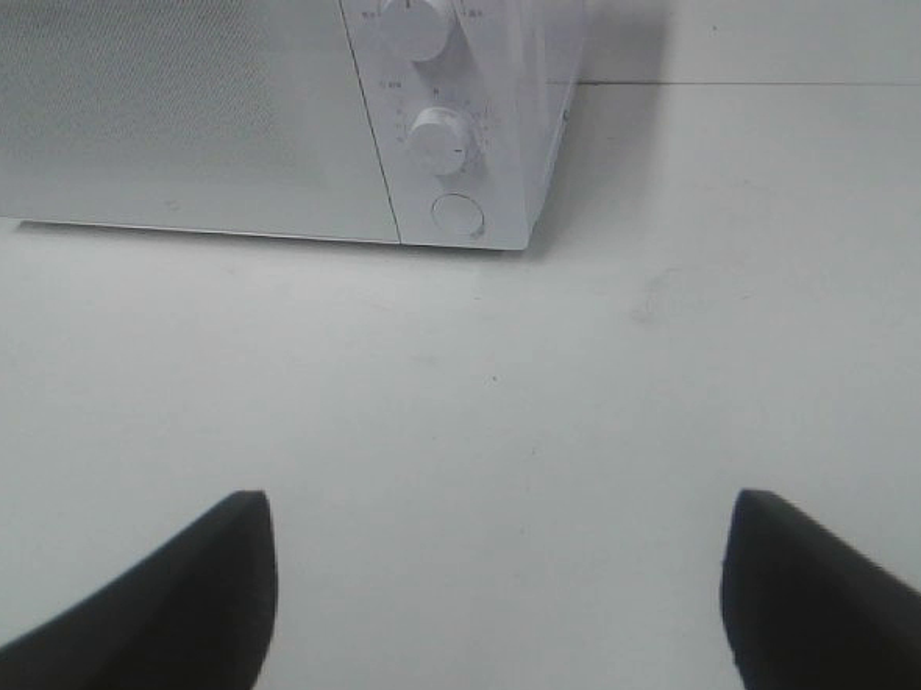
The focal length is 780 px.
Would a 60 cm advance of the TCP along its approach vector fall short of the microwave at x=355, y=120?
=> no
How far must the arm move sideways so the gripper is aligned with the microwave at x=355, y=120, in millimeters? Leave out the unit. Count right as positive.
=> -77
